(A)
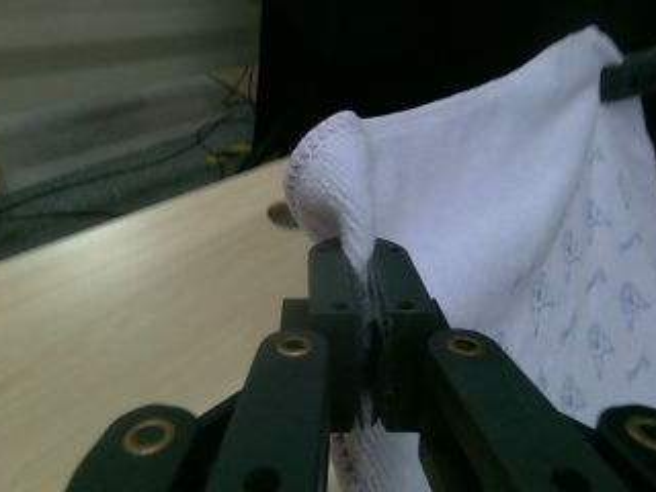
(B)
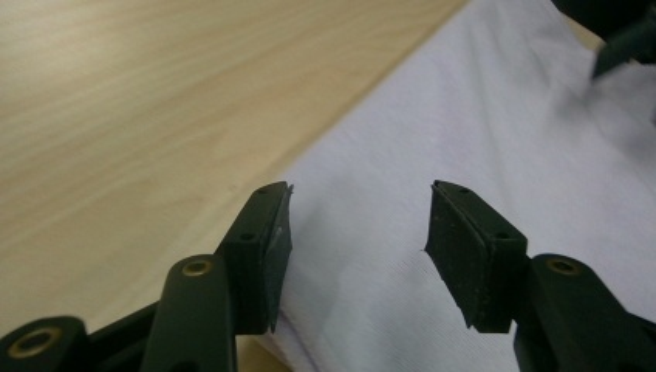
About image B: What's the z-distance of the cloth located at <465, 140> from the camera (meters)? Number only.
0.210

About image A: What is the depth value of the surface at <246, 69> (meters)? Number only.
2.026

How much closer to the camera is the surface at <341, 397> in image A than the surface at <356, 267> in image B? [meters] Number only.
0.068

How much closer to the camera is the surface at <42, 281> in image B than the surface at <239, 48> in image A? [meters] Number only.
1.634

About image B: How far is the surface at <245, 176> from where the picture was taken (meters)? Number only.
0.156

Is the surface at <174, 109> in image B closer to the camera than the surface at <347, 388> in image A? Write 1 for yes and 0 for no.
0

